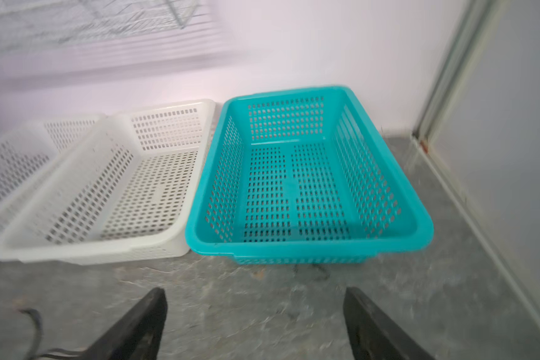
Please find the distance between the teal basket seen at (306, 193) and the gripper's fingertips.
The distance from the fingertips to the teal basket seen at (306, 193) is 12.0 in.
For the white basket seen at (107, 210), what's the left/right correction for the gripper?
To line the gripper up with the white basket seen at (107, 210), it needs to move 11.3 in to the left.
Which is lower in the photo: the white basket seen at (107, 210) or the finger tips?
In the photo, the finger tips appear lower than the white basket seen at (107, 210).
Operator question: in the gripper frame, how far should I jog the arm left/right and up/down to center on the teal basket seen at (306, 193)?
Aligning the claw with the teal basket seen at (306, 193) in the gripper frame takes 3.8 in to the right and 4.2 in down.
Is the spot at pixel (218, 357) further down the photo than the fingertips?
Yes.
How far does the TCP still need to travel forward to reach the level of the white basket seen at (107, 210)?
In the gripper's forward direction, the gap from the tips to the white basket seen at (107, 210) measures 11.2 in.
